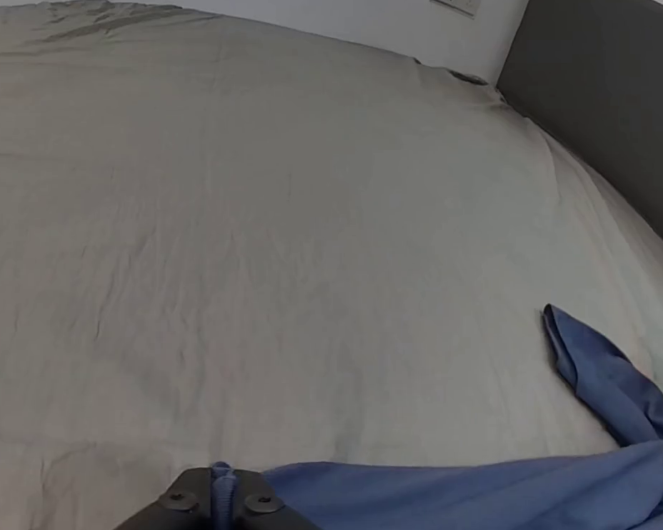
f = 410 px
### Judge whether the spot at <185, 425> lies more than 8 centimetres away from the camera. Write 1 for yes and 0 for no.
1

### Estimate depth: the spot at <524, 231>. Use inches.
17.1 inches.

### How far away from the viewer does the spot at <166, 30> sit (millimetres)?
660 millimetres.

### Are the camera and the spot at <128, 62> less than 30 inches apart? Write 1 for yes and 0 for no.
1

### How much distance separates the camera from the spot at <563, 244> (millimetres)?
457 millimetres.

